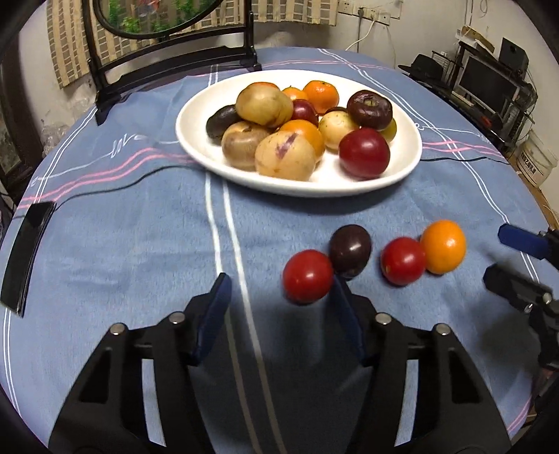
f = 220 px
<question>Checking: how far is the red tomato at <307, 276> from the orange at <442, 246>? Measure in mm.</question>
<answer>Around 91 mm, point to point.</answer>
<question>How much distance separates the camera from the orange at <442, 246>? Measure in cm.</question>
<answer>About 10.7 cm from the camera.</answer>
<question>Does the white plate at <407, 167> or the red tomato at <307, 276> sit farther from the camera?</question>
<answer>It would be the white plate.</answer>
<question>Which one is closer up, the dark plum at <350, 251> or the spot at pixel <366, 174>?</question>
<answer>The dark plum at <350, 251> sits closer.</answer>
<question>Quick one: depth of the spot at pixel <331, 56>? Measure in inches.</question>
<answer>Roughly 16.6 in from the viewpoint.</answer>
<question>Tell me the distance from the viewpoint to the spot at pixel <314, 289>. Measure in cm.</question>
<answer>It's about 10.2 cm away.</answer>
